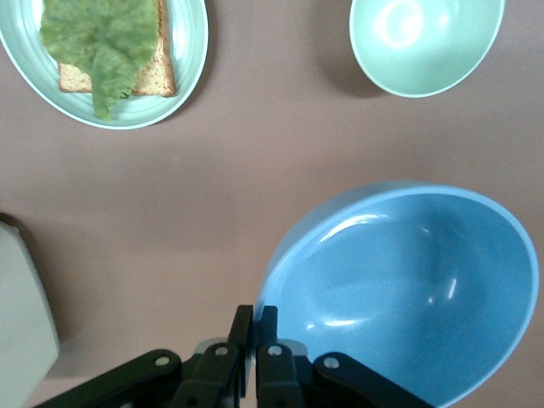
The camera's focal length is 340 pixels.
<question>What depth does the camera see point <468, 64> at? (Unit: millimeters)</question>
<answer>About 317 mm</answer>
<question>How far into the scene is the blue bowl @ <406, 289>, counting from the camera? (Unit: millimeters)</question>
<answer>About 198 mm</answer>
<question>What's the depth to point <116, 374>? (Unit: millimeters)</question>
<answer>About 102 mm</answer>
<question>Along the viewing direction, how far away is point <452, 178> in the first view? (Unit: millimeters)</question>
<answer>About 413 mm</answer>
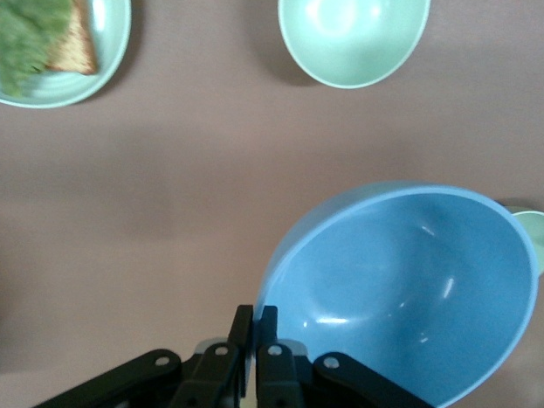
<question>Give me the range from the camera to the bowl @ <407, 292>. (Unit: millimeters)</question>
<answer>About 199 mm</answer>
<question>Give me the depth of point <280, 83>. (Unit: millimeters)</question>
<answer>About 370 mm</answer>
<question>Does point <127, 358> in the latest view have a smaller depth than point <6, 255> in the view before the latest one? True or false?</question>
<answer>False</answer>
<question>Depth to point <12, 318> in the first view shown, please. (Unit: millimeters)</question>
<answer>About 400 mm</answer>
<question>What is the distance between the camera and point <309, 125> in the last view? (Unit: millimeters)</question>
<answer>About 393 mm</answer>
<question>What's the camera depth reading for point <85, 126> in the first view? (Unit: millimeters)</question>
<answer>About 388 mm</answer>
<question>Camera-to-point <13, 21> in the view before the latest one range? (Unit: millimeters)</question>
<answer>About 333 mm</answer>
